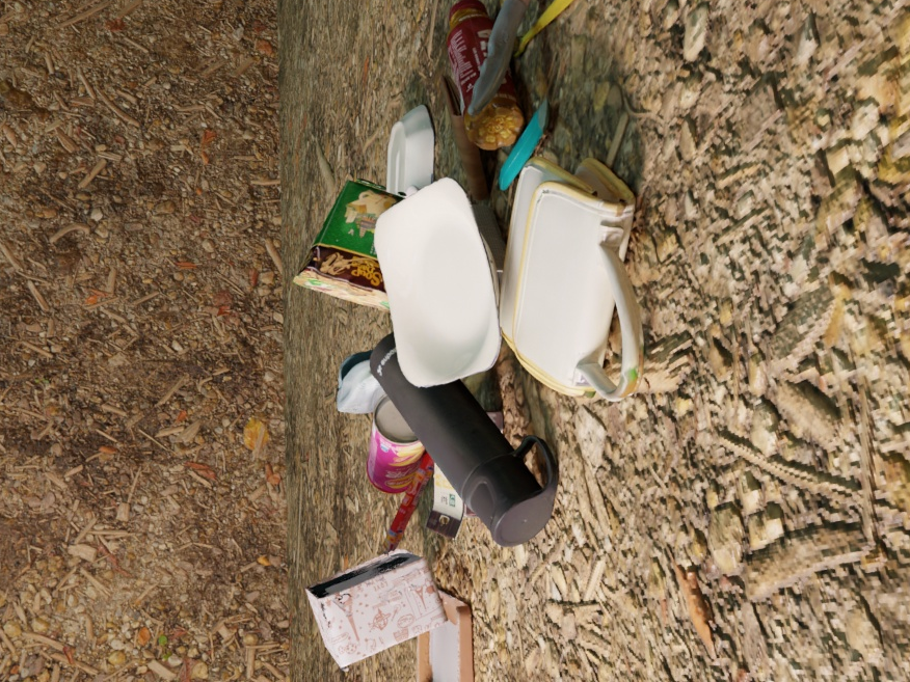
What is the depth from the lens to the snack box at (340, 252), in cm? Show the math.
Edges: (375, 184), (338, 298)
Actual size across the line of sight ≈ 11.8 cm
Size in pixels = √((375 - 338)² + (298 - 184)²) = 120 px
Focal length ≈ 950 px
Depth = focal length · actual size / size in pixels = 950 · 11.8 / 120 = 93.4 cm
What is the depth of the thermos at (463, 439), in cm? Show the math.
Edges: (382, 339), (546, 525)
Actual size across the line of sight ≈ 22.9 cm
Size in pixels = √((546 - 382)² + (525 - 339)²) = 248 px
Depth = focal length · actual size / size in pixels = 950 · 22.9 / 248 = 87.7 cm
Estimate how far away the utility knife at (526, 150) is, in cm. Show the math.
Edges: (548, 110), (499, 188)
Actual size across the line of sight ≈ 8.6 cm
Size in pixels = √((548 - 499)² + (188 - 110)²) = 92 px
Depth = focal length · actual size / size in pixels = 950 · 8.6 / 92 = 88.8 cm
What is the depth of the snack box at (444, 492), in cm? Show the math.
Edges: (490, 411), (441, 534)
Actual size across the line of sight ≈ 13.6 cm
Size in pixels = √((490 - 441)² + (534 - 411)²) = 132 px
Depth = focal length · actual size / size in pixels = 950 · 13.6 / 132 = 97.9 cm
